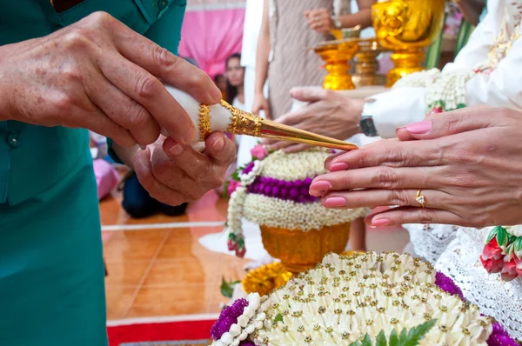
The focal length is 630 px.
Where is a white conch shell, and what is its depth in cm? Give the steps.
Location: (194, 114)
Edge pixels: (164, 85), (224, 130)
Span in pixels = sqrt((224 - 164)^2 + (130 - 85)^2) = 75 px
Physical span ≈ 7.9 cm
Distance = focal length * physical span / span in pixels = 630 * 7.9 / 75 = 66.4 cm
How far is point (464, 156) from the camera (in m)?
0.69
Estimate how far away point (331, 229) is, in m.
1.08
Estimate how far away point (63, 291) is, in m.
0.79
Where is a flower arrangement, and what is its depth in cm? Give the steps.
Location: (280, 195)
Edge pixels: (230, 203), (365, 210)
Span in pixels = sqrt((365 - 230)^2 + (210 - 203)^2) = 135 px
Physical span ≈ 23.3 cm
Distance = focal length * physical span / span in pixels = 630 * 23.3 / 135 = 108.7 cm
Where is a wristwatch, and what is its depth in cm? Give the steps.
Location: (368, 120)
Edge pixels: (367, 101), (369, 136)
Span in pixels = sqrt((369 - 367)^2 + (136 - 101)^2) = 35 px
Physical span ≈ 5.6 cm
Distance = focal length * physical span / span in pixels = 630 * 5.6 / 35 = 100.8 cm
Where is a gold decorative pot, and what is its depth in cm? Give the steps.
Location: (304, 244)
Edge pixels: (264, 248), (347, 241)
Span in pixels = sqrt((347 - 264)^2 + (248 - 241)^2) = 83 px
Physical span ≈ 14.4 cm
Distance = focal length * physical span / span in pixels = 630 * 14.4 / 83 = 109.3 cm
